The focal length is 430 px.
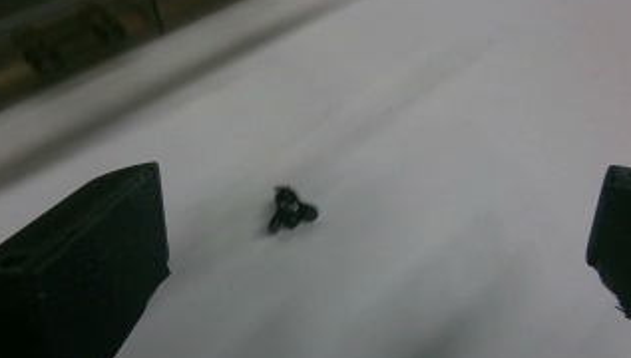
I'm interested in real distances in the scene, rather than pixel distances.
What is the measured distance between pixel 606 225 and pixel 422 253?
0.069 meters

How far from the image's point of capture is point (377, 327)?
127 millimetres

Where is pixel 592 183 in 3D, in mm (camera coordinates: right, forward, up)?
(105, 158, -2)

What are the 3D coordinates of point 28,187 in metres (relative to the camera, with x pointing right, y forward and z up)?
(-0.099, 0.154, -0.003)

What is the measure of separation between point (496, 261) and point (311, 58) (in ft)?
0.383

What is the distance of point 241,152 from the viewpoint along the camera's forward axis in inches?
6.47

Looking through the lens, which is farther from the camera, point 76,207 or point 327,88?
point 327,88

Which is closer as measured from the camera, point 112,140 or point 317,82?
point 112,140

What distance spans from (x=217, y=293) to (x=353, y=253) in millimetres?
43

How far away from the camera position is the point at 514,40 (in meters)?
0.207

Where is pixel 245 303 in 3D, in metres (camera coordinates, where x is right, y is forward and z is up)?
(-0.020, 0.131, -0.037)

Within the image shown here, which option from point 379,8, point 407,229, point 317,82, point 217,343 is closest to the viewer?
point 217,343

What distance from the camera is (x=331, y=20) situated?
8.35 inches

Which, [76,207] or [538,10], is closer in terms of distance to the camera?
[76,207]

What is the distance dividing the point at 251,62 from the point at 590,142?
0.147m

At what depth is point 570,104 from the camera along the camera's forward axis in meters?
0.183

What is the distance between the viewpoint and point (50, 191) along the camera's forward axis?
15.3 cm

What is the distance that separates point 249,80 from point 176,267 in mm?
87

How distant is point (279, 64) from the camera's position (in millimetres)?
193

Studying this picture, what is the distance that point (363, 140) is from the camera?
16.9 cm

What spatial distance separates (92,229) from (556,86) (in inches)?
7.66

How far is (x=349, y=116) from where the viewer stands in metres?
0.176

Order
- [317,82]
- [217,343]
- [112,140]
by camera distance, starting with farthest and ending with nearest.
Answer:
1. [317,82]
2. [112,140]
3. [217,343]
